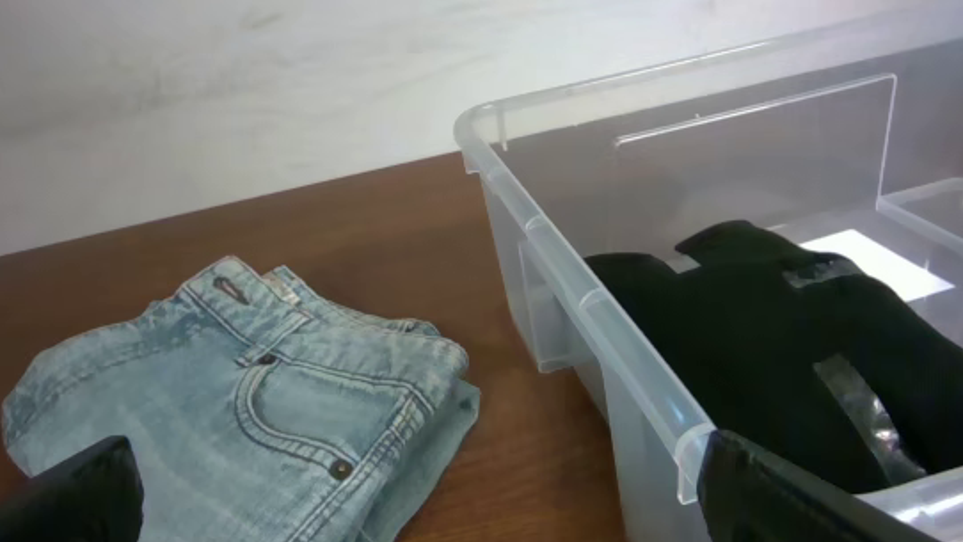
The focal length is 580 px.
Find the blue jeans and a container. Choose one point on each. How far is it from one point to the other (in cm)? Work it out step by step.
Blue jeans: pixel (290, 402), depth ≈ 30.2 cm
Container: pixel (811, 134), depth ≈ 37.8 cm
Gap in the image plane ≈ 36.2 cm
Depth gap = 37.8 − 30.2 = 7.6 cm
Straight-line distance = √(gap in the image plane² + depth gap²) = √(36.2² + 7.6²) = 37.0 cm
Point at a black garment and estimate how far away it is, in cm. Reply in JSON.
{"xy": [748, 318], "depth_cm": 25.4}
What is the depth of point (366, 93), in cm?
59.3
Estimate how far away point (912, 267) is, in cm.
35.4
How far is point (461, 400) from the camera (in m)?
0.32
